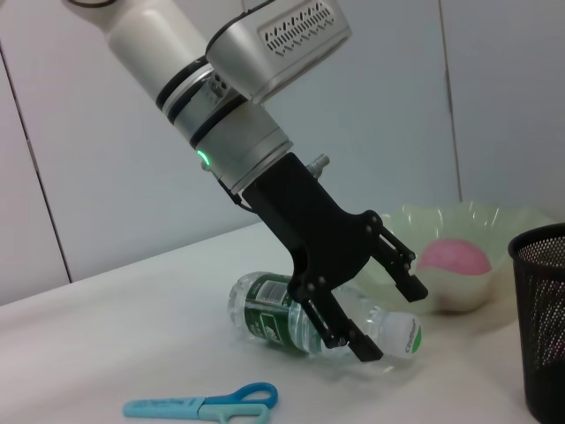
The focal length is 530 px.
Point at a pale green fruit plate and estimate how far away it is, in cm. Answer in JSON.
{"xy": [494, 222], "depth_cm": 57.4}
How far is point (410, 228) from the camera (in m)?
0.614
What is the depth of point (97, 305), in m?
0.673
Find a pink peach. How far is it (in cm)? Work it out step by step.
Location: (455, 258)
Edge pixels: (424, 251), (488, 261)
Apparent span = √((488 - 424)² + (261 - 251)²) = 65 px
Physical span ≈ 5.3 cm
Depth = focal length · physical span / apparent span = 530 · 5.3 / 65 = 43.2 cm
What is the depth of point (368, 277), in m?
0.498
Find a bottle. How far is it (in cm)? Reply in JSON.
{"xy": [291, 319], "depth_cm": 42.8}
